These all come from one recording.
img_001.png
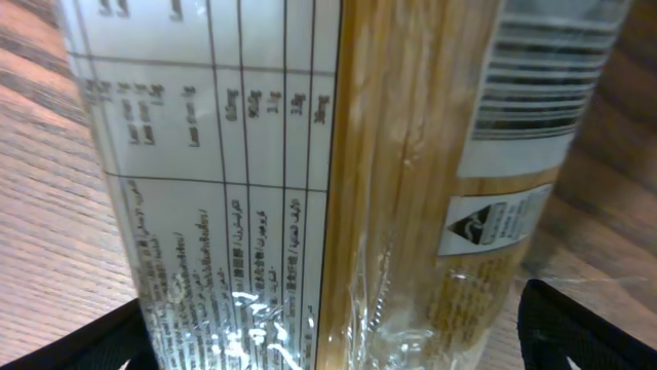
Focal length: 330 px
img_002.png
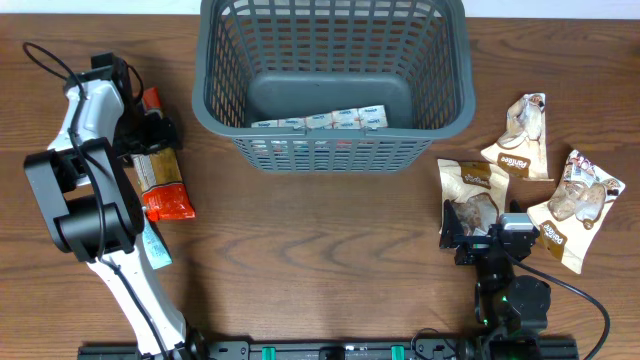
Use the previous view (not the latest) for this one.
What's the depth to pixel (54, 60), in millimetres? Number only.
72
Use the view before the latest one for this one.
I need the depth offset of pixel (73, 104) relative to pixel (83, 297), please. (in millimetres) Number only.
-28
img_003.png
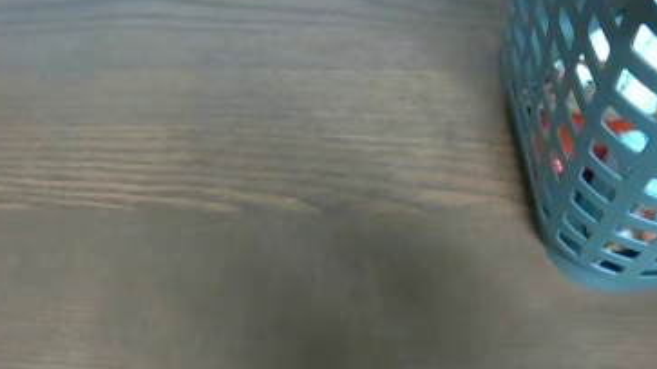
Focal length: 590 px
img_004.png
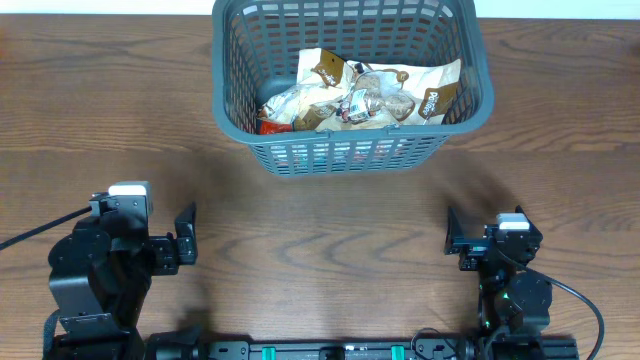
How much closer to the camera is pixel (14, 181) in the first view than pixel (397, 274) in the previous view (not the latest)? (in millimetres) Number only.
312
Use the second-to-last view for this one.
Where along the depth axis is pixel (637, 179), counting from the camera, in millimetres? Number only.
261
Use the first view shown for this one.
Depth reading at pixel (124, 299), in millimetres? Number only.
105
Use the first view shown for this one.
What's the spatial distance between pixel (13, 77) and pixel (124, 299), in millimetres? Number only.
68
